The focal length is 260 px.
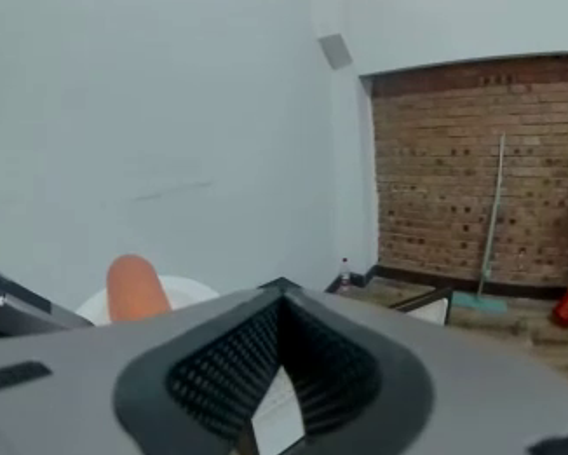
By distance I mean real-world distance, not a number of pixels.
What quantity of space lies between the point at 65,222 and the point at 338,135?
1.423m

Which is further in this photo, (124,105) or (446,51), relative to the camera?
(446,51)

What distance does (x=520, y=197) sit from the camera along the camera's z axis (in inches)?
47.86

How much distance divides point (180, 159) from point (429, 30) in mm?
1421

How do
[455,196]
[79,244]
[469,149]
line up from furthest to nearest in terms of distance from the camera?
[455,196], [469,149], [79,244]

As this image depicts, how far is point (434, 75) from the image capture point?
1260mm

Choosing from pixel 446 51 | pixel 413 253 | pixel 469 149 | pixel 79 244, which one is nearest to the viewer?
pixel 79 244

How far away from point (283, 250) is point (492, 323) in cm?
120.9

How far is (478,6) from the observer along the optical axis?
0.856 meters

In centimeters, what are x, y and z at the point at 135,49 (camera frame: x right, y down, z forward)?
(-42.1, -46.5, 55.6)

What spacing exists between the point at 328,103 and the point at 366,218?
0.775 metres

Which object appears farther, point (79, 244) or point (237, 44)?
point (237, 44)

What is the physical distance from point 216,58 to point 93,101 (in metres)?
0.455

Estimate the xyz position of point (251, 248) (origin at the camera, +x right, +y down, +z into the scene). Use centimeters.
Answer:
(-12.9, 8.5, 107.9)

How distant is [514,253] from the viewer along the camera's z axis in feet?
4.342

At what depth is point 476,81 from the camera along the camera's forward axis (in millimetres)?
1139

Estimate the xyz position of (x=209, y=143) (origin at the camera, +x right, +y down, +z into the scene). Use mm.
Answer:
(-251, -272, 833)

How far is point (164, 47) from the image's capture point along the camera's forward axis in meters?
0.621

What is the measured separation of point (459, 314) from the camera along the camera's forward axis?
4.506ft

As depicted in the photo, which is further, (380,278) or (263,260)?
(380,278)

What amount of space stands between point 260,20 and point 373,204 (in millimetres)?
1328

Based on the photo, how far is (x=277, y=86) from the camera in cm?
105.0

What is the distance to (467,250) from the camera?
1493 mm
